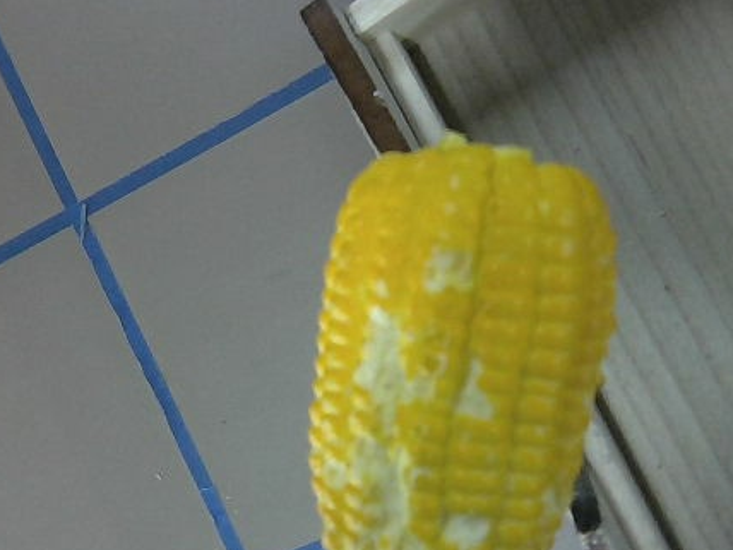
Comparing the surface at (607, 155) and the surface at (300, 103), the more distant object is the surface at (300, 103).
